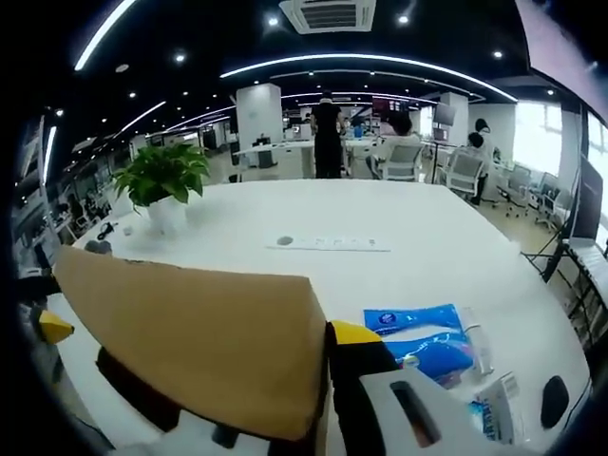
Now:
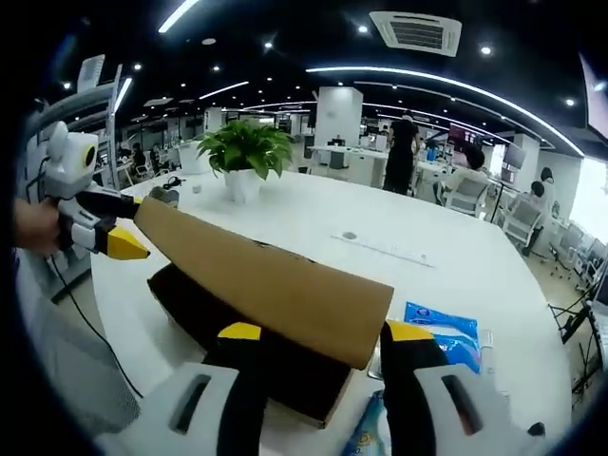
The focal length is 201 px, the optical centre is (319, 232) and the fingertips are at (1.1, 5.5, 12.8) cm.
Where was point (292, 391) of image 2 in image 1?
out of view
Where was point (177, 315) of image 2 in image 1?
[129, 399]
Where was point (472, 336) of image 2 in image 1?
[454, 327]
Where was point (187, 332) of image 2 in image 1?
[144, 415]
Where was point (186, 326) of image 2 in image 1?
[141, 409]
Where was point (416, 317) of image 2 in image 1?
[380, 327]
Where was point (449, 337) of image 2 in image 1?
[425, 339]
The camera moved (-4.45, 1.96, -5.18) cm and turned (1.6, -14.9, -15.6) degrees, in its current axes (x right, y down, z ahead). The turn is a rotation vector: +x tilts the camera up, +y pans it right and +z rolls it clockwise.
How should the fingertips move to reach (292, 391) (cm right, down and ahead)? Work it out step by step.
Same point in image 1: out of view, so can't triangulate
Depth by eye ≈ 12.5 cm
Right of the camera ≈ -2.2 cm
Down from the camera ≈ 13.1 cm
From the fingertips = (right, down, depth) − fingertips = (-2.2, 13.1, 12.5) − (1.1, 5.5, 12.8) = (-3.3, 7.6, -0.3) cm
If I closed now, would that point be between the fingertips? no
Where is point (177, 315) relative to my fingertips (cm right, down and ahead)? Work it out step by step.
Same point in image 1: (129, 399)
Lens distortion: too large to triangulate
Depth by eye ≈ 17.2 cm
Right of the camera ≈ -16.3 cm
Down from the camera ≈ 9.6 cm
From the fingertips = (right, down, depth) − fingertips = (-16.3, 9.6, 17.2) − (1.1, 5.5, 12.8) = (-17.4, 4.1, 4.4) cm
If I closed now, would that point be between the fingertips? no
